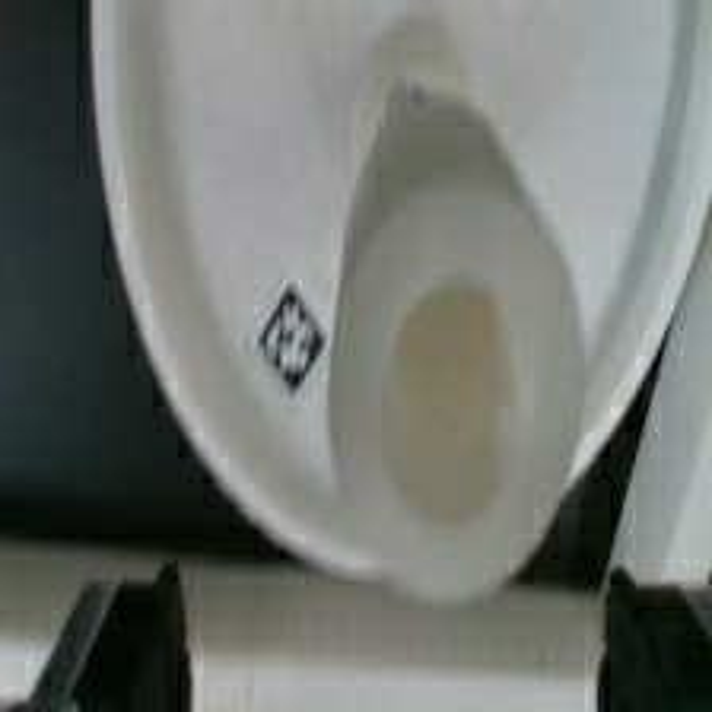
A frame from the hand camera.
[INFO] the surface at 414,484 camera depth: 0.092 meters
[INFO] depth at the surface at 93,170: 0.174 meters
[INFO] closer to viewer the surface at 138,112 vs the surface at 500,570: the surface at 500,570
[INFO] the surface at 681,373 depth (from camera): 0.198 meters
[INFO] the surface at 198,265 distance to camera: 0.180 meters
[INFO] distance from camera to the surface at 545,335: 0.080 meters
